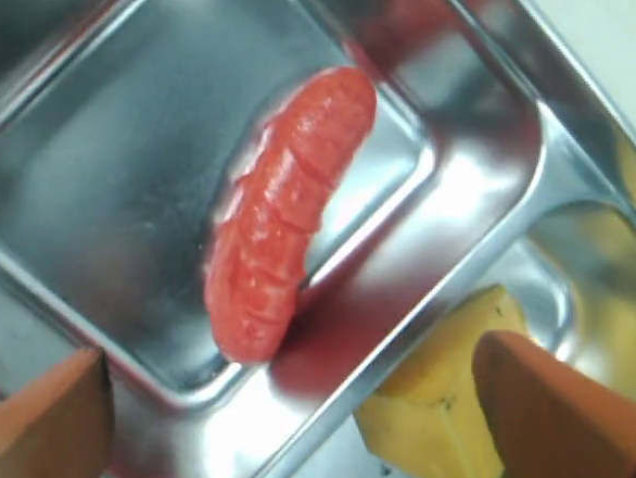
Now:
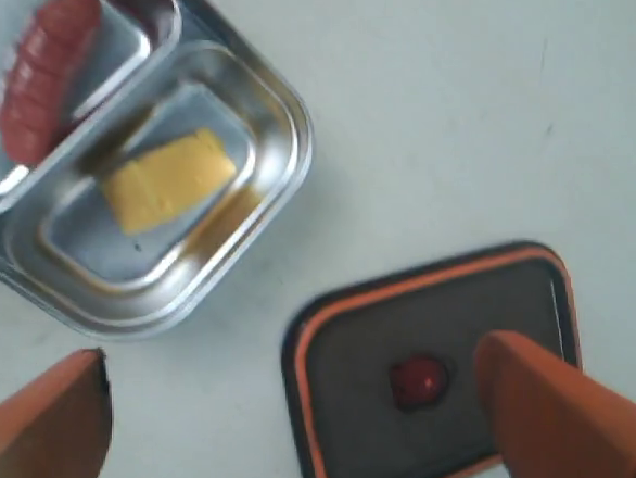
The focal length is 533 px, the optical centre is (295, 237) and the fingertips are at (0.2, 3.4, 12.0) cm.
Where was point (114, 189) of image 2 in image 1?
[373, 408]
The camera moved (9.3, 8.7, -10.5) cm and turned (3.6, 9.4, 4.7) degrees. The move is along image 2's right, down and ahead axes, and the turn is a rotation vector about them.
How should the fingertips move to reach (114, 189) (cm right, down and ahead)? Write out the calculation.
In image 1: (373, 408)
Lens distortion: small
Without the rotation = (373, 408) rotated by (-3.6, -9.4, -4.7) degrees = (301, 440)
Parallax in y = 440 - 189 = 251 px
Pixels from centre = 440 - 237 = 203 px
Depth = (focal length * move down - pixels from centre * move ahead) / parallax = (533 * 8.7 - 203 * (-10.5)) / 251 = (4637.1 - (-2131.5)) / 251 = 6768.6 / 251 = 27.0 cm
Right of the camera = (x - centre x) * depth / focal length = (114 - 295) * 27.0 / 533 = -9.2 cm
Down from the camera = (y - centre y) * depth / focal length = (189 - 237) * 27.0 / 533 = -2.4 cm
From the fingertips = (right, down, depth) - fingertips = (-9.2, -2.4, 27.0) - (0.2, 3.4, 12.0) = (-9.4, -5.8, 15.0) cm
Would closing now pinch that exact spot? no
